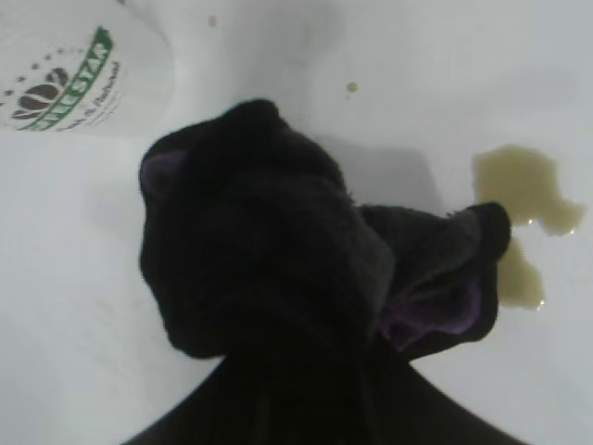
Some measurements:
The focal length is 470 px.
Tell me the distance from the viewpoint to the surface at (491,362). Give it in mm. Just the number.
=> 171
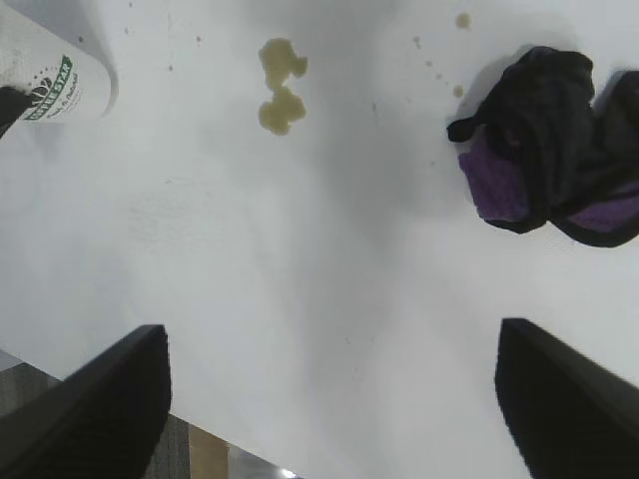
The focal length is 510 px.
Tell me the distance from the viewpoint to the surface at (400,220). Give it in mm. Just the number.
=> 323
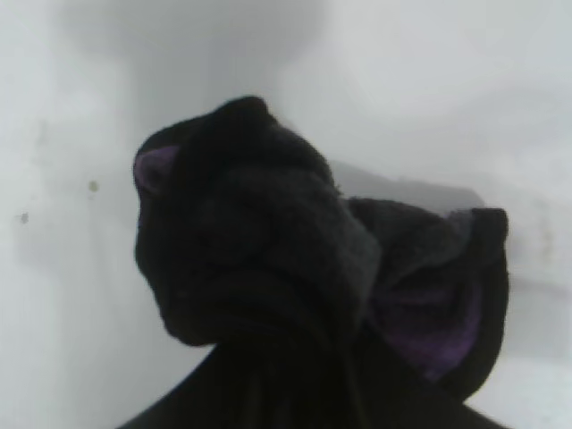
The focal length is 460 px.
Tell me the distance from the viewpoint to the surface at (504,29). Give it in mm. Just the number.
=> 130
